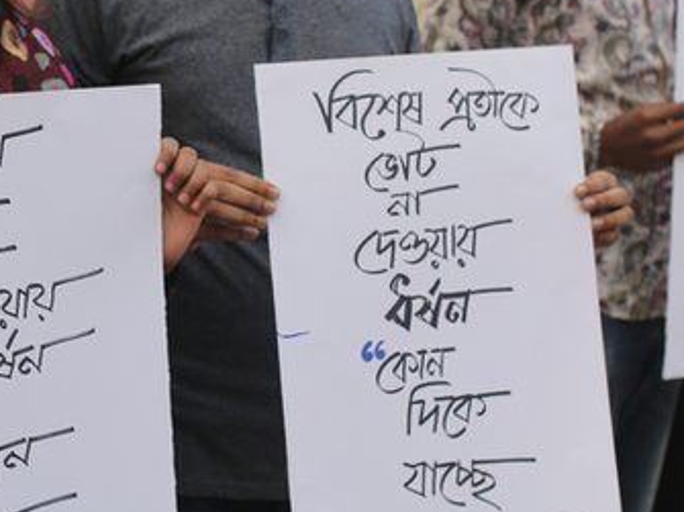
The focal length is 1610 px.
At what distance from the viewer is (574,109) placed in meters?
2.39

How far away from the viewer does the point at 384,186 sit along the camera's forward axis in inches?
88.0

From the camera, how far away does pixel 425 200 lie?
227cm

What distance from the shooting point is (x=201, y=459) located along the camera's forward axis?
2.33 meters

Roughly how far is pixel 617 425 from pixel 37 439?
5.04 feet

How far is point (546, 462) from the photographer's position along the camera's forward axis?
236 centimetres

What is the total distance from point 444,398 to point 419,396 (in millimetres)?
42

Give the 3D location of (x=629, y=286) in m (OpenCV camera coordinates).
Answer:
(0.52, 0.05, 3.04)

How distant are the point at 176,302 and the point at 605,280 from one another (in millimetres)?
992

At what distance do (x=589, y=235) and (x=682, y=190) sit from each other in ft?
2.14

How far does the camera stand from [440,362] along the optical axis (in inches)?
89.8

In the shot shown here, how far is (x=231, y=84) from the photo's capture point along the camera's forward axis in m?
2.32

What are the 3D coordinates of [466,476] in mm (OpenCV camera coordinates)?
(168, 304, 2296)

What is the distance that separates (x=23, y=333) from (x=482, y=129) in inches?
30.8

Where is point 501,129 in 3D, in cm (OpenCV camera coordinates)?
(22, -18, 235)

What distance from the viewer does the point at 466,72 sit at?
2.32 m

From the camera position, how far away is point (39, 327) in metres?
1.89
